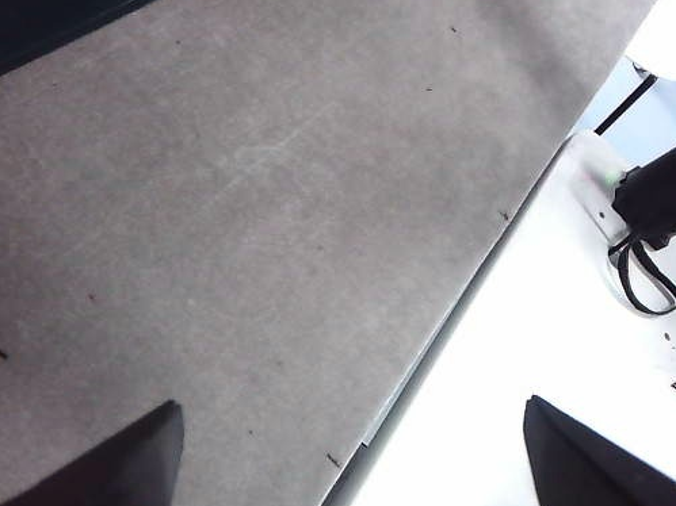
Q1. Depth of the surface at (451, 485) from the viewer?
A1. 13.2 inches

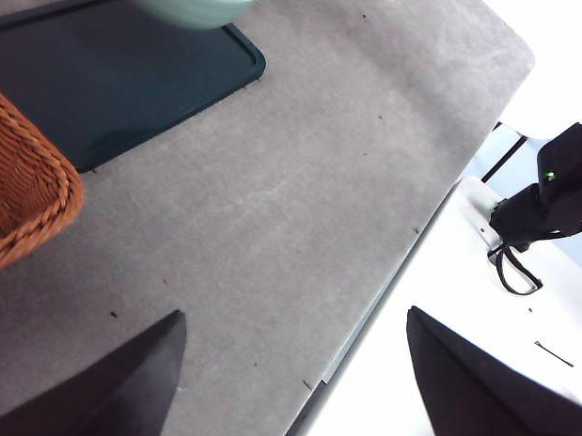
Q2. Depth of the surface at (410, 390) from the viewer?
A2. 15.1 inches

